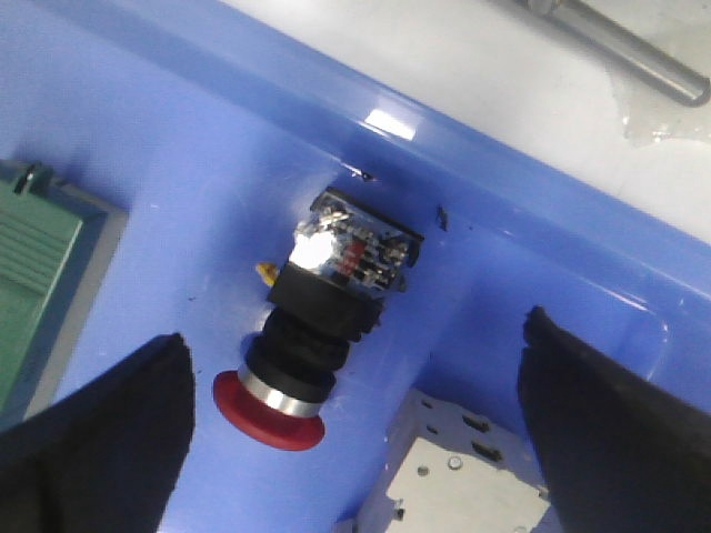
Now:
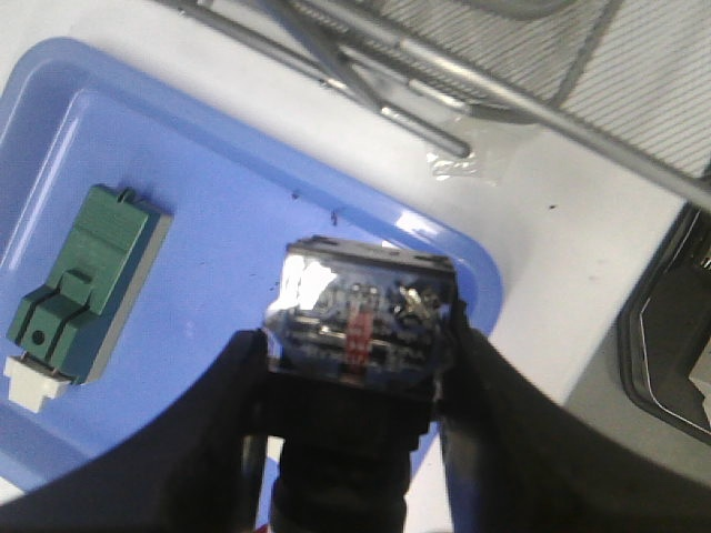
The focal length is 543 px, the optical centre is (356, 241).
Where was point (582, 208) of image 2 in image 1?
out of view
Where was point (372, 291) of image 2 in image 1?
moved
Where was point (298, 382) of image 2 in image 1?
moved
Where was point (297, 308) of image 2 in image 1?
moved
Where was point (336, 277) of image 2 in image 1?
moved
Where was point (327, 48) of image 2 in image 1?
out of view
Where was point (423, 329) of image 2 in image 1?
moved
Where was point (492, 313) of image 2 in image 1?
out of view
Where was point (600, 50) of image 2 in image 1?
out of view
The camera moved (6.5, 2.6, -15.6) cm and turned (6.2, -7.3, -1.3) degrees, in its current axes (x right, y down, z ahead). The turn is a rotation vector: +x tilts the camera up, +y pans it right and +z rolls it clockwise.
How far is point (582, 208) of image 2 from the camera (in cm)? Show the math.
Same point in image 1: out of view, so can't triangulate
Depth: about 31.3 cm
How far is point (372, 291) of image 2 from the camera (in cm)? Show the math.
Same point in image 1: it moved, so can't triangulate
Depth: about 11.0 cm
